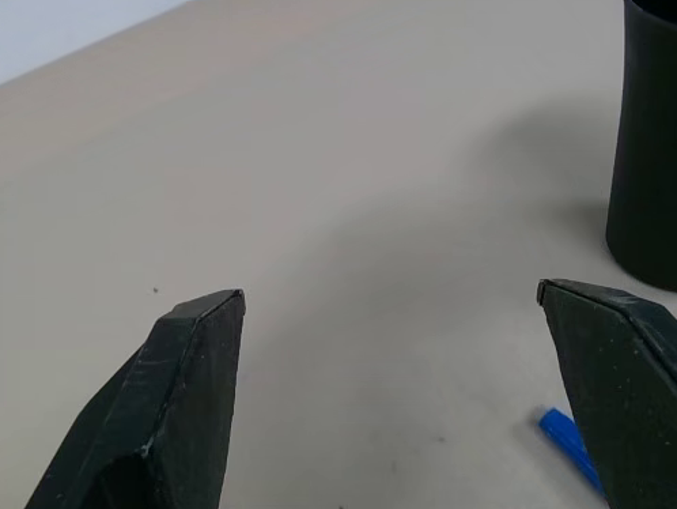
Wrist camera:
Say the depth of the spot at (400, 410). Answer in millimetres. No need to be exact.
approximately 189 mm
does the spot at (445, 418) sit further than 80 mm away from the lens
yes
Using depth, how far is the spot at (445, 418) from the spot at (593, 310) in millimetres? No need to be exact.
approximately 111 mm
